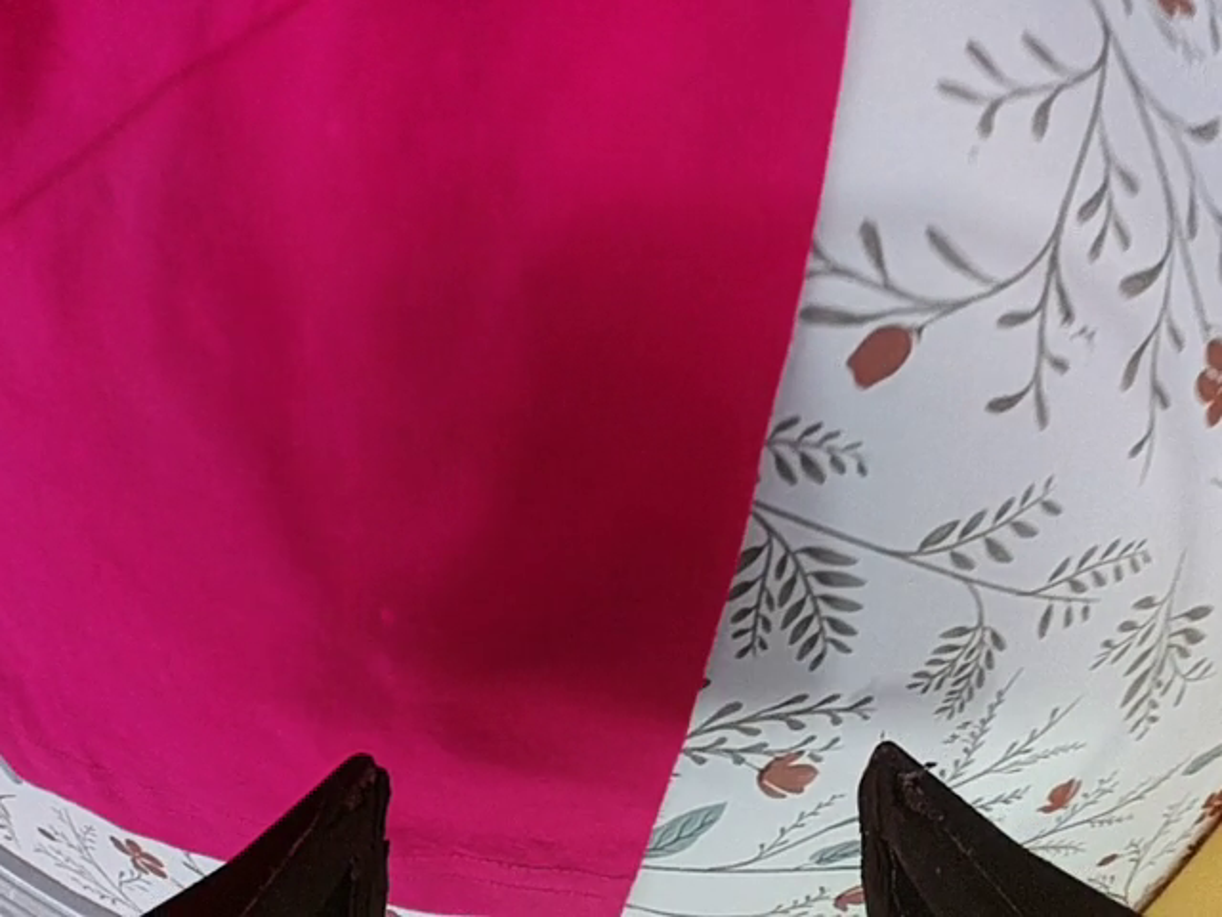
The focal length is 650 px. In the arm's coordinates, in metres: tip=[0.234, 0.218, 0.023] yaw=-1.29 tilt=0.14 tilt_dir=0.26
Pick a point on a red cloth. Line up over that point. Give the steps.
Red cloth: at (401, 297)
Going straight down, the gripper lands at: (622, 743)
Gap right in the picture ≈ -0.027 m
Gap up in the picture ≈ 0.075 m
Picture right, in the arm's axes = (cos(yaw), sin(yaw)) = (cos(-1.29), sin(-1.29)) = (0.277, -0.961)
Picture up, in the arm's axes = (-sin(yaw), cos(yaw)) = (0.961, 0.277)
Move = gap right × picture right + gap up × picture up = -0.027 × (0.277, -0.961) + 0.075 × (0.961, 0.277) = (0.065, 0.047) m
Target = tip + move = (0.234, 0.218) + (0.065, 0.047) = (0.299, 0.265) m
Distance to move = √(0.065² + 0.047²) = 0.080 m
Lined up before moving (within 0.02 m)? 0.080 ≥ 0.02, so no
